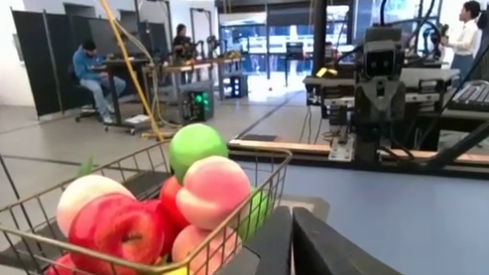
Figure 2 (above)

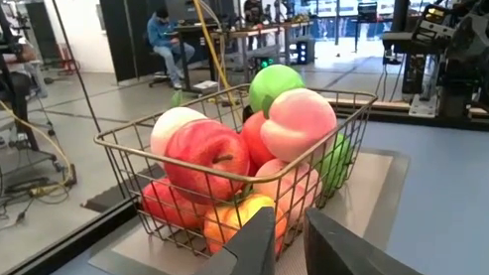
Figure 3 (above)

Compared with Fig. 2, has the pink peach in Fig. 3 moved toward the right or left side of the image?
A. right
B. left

A. right

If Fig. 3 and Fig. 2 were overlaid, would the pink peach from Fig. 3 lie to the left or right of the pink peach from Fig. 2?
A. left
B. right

B. right

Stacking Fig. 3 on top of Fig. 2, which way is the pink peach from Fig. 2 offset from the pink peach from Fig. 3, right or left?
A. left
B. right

A. left

